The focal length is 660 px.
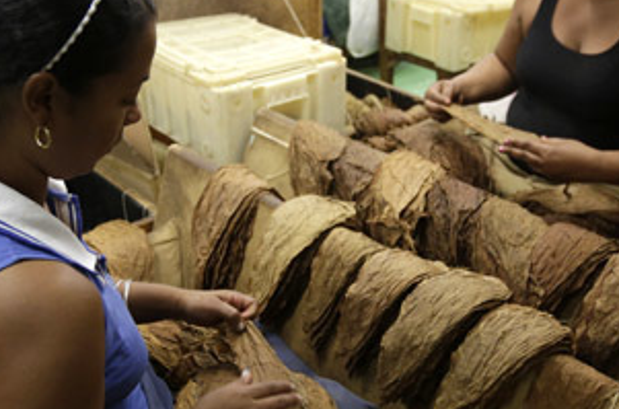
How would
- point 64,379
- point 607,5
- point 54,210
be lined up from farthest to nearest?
point 607,5, point 54,210, point 64,379

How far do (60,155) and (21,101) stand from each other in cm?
11

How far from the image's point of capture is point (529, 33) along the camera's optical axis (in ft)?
7.22

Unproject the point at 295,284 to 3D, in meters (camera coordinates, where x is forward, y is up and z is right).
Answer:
(1.79, -0.22, -0.04)

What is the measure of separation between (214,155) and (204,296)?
1.16 metres

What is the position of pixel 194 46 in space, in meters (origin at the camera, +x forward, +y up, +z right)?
(2.90, 0.67, -0.49)

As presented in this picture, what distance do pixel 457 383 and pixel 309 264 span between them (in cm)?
53

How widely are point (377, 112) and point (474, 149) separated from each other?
53cm

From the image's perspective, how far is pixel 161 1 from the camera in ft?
10.6

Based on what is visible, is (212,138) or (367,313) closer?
(367,313)

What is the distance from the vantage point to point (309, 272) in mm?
1776

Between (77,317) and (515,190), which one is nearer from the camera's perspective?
(77,317)

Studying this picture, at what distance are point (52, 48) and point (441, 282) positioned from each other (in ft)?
3.09

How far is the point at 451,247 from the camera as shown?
1800 millimetres

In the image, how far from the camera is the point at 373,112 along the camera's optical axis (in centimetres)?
263

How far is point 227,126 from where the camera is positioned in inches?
101

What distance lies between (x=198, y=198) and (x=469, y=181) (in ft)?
2.99

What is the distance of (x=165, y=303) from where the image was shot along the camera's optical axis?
1577mm

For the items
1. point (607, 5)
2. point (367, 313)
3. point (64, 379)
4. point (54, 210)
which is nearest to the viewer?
point (64, 379)

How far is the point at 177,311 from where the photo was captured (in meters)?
1.58

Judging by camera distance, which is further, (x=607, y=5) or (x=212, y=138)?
(x=212, y=138)

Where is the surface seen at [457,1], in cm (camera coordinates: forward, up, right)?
(452, 134, 99)

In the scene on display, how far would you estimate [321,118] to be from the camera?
2841 mm
